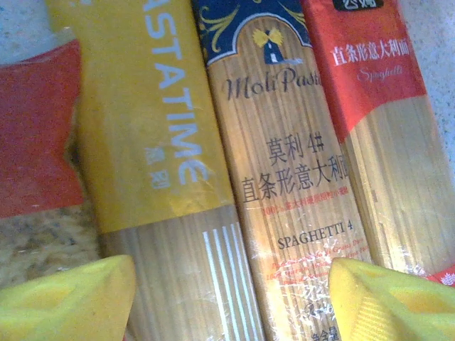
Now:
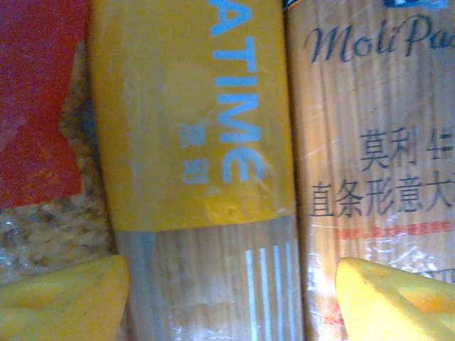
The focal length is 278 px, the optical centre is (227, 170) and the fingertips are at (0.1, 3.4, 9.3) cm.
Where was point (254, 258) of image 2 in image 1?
[209, 237]
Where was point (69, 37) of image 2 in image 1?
[67, 95]
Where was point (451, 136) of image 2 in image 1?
[320, 137]
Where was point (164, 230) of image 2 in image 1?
[142, 225]
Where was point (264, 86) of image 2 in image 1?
[200, 117]
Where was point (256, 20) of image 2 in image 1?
[188, 77]
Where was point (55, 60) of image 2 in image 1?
[59, 111]
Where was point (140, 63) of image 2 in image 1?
[113, 111]
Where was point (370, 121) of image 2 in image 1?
[270, 132]
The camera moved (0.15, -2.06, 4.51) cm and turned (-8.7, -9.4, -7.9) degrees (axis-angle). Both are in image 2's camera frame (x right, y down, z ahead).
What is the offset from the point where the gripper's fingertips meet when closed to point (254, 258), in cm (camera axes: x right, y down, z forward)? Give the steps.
In image 1: (209, 237)
Lens distortion: small
Corrected for the turn = (209, 237) rotated by (8.7, 9.4, 7.9) degrees = (249, 194)
Shift in y = 194 - 258 = -64 px
Pixels from centre = 194 - 170 = 24 px
Depth = (focal length * move down - pixels from centre * move ahead) / shift = (278 * (-2.06) - 24 * 4.51) / (-64) = (-572.68 - 108.24) / (-64) = -680.92 / (-64) = 10.6 cm
Right of the camera = (x - centre x) * depth / focal length = (254 - 227) * 10.6 / 278 = 1.0 cm
Down from the camera = (y - centre y) * depth / focal length = (258 - 170) * 10.6 / 278 = 3.4 cm
Offset = (right, down, depth) - fingertips = (1.0, 3.4, 10.6) - (0.1, 3.4, 9.3) = (0.9, 0.0, 1.3) cm
Would the fingertips close on that exact spot? maybe
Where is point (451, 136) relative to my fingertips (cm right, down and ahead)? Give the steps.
In image 1: (320, 137)
Lens distortion: small
Corrected for the turn = (320, 137) rotated by (8.7, 9.4, 7.9) degrees = (385, 107)
Shift in x = 385 - 451 = -66 px
Pixels from centre = 385 - 227 = 158 px
Depth = (focal length * move right - pixels from centre * move ahead) / shift = (278 * 0.15 - 158 * 4.51) / (-66) = (41.7 - 712.58) / (-66) = -670.88 / (-66) = 10.2 cm
Right of the camera ≈ 8.4 cm
Down from the camera ≈ -1.3 cm
Offset = (right, down, depth) - fingertips = (8.4, -1.3, 10.2) - (0.1, 3.4, 9.3) = (8.3, -4.7, 0.9) cm
Would the fingertips close on that exact spot? no
